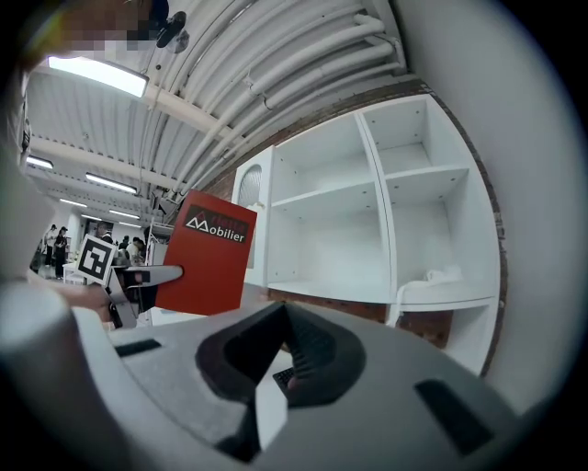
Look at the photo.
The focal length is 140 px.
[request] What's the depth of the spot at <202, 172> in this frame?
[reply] Roughly 175.2cm.
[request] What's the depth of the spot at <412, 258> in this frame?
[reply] Roughly 42.2cm.
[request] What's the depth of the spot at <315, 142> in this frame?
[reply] Roughly 56.3cm.
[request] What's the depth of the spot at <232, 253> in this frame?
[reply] Roughly 29.7cm.
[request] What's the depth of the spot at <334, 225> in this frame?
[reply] Roughly 63.3cm.
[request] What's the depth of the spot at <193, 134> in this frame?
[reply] Roughly 138.9cm.
